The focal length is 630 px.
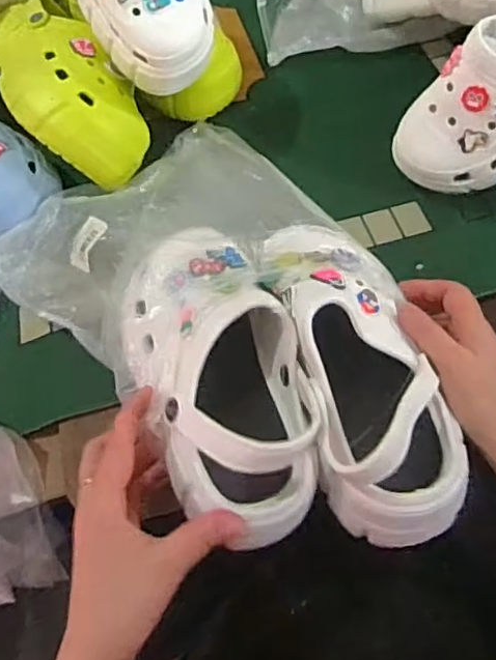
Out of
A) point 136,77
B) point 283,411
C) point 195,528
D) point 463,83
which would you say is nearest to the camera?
point 195,528

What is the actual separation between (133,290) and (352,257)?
179 mm

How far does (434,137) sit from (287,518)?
37.2cm

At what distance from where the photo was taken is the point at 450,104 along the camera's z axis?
0.55 metres

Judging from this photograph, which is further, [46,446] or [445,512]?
[46,446]

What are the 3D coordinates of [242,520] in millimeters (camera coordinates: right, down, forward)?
(-2, 112, 409)

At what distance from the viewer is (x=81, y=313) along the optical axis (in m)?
0.57

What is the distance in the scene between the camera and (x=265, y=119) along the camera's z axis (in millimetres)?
695

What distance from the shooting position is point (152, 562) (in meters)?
0.41

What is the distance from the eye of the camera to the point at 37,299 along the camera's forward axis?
1.874ft

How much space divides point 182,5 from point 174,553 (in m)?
0.47

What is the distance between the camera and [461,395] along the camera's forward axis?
1.446ft

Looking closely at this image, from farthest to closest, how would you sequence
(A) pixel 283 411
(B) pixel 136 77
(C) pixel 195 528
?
(B) pixel 136 77, (A) pixel 283 411, (C) pixel 195 528

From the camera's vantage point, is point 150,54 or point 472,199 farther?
point 472,199

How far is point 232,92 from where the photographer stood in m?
0.69

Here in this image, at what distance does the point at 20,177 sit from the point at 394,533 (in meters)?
0.45

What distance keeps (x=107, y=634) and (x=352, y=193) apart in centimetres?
43.5

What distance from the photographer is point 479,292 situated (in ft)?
1.94

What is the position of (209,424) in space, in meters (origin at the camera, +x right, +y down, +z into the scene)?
(-0.023, 0.056, 0.410)

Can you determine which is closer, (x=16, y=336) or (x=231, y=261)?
(x=231, y=261)

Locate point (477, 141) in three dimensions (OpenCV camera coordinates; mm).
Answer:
(218, -178, 560)

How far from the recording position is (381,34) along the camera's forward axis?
74.3cm

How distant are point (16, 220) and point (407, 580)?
1.498ft
